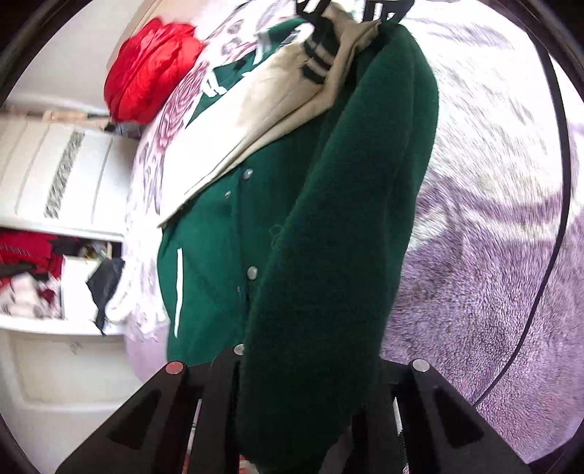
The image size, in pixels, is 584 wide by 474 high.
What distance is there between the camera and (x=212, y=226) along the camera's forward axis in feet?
1.006

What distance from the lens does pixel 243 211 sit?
269 mm

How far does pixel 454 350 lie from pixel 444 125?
18.2cm

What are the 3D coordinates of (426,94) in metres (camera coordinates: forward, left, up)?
(0.108, -0.093, 0.105)

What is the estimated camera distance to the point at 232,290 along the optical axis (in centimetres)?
26.2

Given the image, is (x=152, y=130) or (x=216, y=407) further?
(x=152, y=130)

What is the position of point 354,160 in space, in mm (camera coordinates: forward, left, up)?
(72, -22, 30)

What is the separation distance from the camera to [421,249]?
0.495 feet

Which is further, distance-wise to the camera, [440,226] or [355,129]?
[440,226]

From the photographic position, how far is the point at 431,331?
137mm

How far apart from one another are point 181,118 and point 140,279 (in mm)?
491

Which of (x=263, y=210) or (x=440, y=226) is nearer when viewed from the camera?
(x=440, y=226)

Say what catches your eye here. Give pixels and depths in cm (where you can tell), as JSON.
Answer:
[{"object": "green jacket", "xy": [329, 237], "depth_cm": 6.9}, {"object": "red padded coat", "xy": [146, 73]}]

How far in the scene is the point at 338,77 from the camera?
17.9 cm

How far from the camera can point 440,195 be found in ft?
0.472

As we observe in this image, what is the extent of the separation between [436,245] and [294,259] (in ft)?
0.430

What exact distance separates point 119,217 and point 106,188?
26.5 cm

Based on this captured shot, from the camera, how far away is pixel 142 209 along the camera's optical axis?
617 mm
